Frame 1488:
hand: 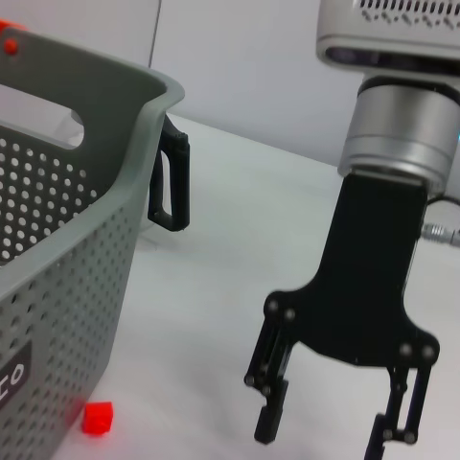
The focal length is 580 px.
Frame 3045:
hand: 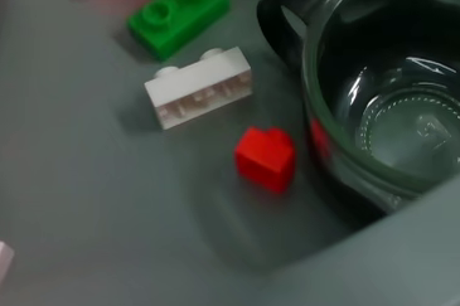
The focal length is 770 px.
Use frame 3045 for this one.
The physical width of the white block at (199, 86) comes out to 1.7 cm.
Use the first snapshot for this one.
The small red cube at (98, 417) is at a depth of 34.2 cm.
